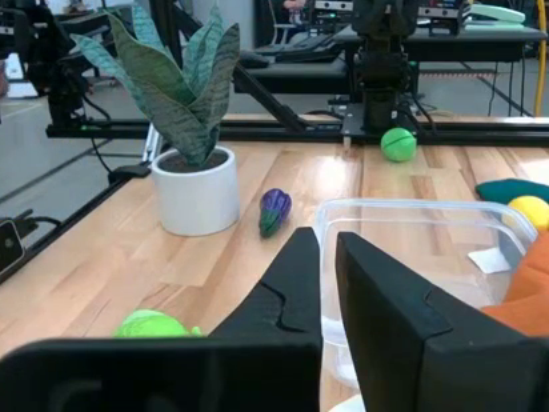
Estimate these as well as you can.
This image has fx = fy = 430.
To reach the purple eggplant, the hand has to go left.
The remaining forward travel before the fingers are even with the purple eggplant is 34.6 cm.
